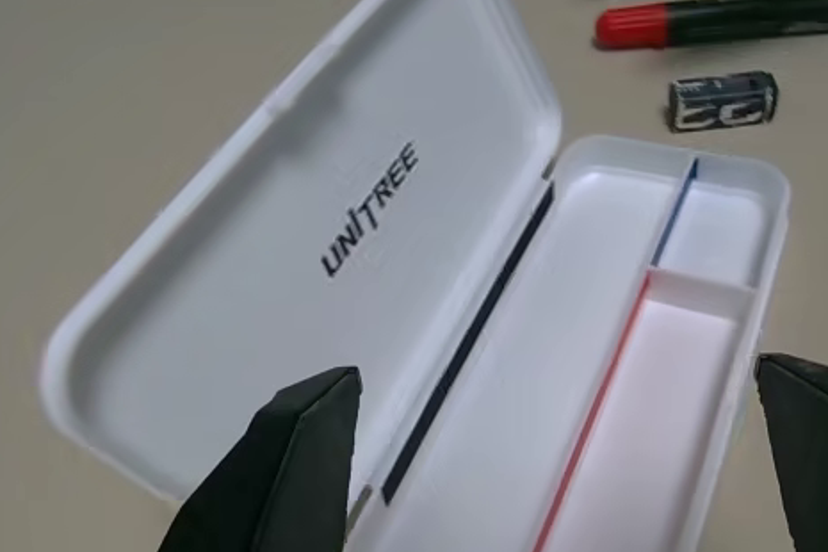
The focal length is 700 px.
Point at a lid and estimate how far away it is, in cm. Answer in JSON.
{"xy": [344, 234], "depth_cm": 19.7}
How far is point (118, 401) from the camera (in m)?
0.149
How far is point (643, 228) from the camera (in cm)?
25.7
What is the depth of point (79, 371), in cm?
14.3
